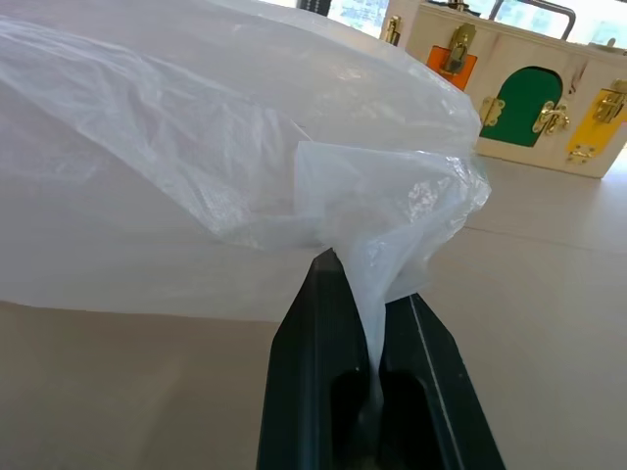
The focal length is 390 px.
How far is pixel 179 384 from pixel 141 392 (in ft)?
0.04

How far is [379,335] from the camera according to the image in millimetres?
63

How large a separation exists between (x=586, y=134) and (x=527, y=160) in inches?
2.68

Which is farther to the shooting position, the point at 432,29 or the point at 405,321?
the point at 432,29

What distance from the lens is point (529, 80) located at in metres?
0.40

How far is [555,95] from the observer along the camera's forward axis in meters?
0.41

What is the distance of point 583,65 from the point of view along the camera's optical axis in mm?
393

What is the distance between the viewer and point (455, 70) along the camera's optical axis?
384 millimetres

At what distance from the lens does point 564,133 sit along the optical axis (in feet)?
1.41

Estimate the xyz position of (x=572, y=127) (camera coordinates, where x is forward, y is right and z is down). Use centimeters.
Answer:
(42.8, 29.0, -12.2)

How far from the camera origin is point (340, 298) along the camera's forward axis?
6.7 centimetres

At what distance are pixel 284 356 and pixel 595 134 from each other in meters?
0.51

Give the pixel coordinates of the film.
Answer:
(195, 166)

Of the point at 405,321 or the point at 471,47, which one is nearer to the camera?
the point at 405,321

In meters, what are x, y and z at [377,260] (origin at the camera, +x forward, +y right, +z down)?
(0.072, 0.012, 0.005)

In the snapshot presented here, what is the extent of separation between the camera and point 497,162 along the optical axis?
1.426 feet

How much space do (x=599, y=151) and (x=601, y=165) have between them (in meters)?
0.02

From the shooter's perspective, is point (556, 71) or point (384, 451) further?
point (556, 71)
